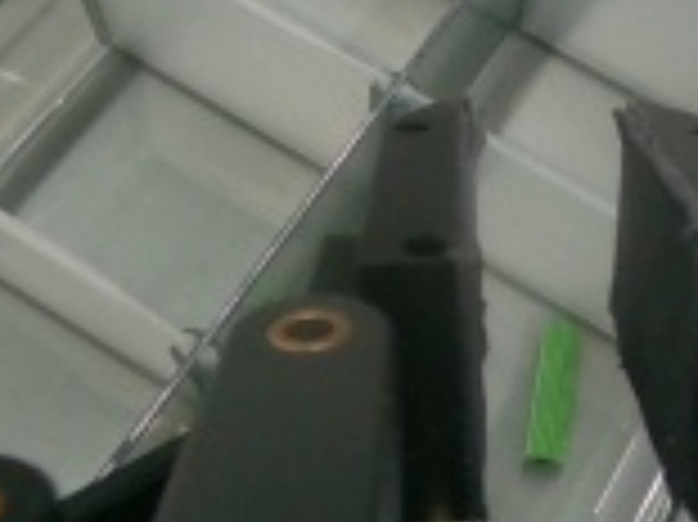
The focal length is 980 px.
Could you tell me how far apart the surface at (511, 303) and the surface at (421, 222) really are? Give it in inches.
Roughly 3.6 in
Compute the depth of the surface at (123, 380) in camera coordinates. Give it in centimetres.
Roughly 17.2 cm
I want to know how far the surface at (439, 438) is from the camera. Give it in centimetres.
Roughly 8.5 cm
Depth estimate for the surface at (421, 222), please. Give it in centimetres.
Roughly 8.7 cm
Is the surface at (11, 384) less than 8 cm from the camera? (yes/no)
No
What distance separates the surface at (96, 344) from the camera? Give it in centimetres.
Roughly 17.4 cm
